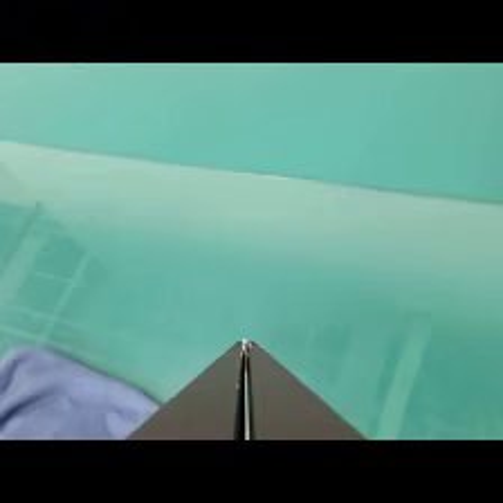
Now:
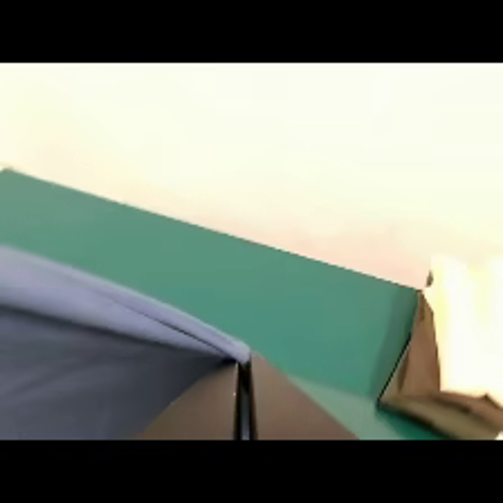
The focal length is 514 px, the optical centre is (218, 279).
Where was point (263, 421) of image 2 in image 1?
on the gripper
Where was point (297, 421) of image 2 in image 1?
on the gripper
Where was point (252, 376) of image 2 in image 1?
on the gripper
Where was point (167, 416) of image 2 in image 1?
on the gripper
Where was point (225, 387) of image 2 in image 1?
on the gripper
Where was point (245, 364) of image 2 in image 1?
on the gripper
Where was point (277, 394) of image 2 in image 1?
on the gripper
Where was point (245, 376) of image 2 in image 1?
on the gripper
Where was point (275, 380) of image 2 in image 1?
on the gripper
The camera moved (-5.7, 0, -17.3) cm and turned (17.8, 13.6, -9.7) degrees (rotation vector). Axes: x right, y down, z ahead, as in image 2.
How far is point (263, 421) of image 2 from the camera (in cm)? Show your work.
In image 1: it moves with the camera, so can't triangulate
Depth by eye ≈ 11.5 cm
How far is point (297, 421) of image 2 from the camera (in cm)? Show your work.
In image 1: it moves with the camera, so can't triangulate
Depth by eye ≈ 11.1 cm
